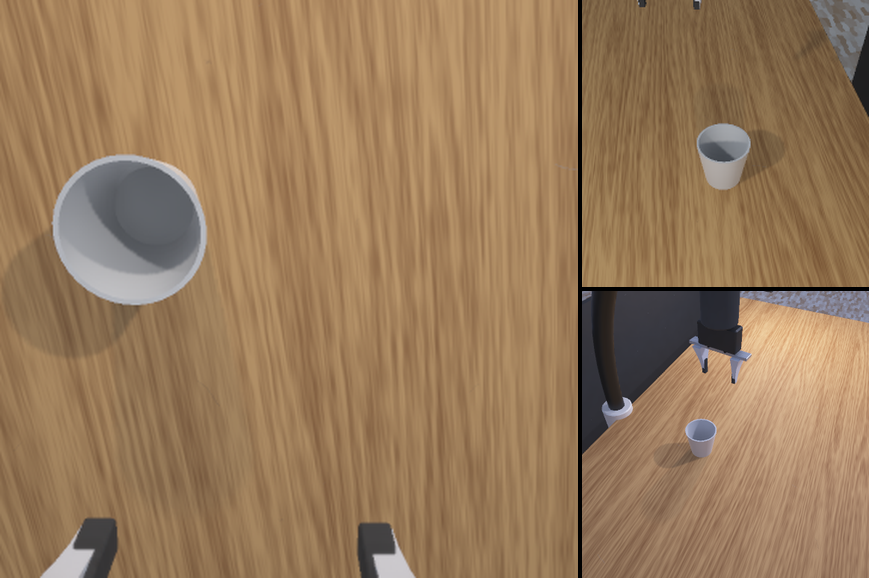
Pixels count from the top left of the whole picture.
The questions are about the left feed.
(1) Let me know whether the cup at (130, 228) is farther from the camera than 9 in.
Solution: Yes
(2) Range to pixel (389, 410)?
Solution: Around 469 mm
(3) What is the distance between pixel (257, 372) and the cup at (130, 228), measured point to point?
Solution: Around 134 mm
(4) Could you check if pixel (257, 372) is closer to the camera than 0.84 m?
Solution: Yes
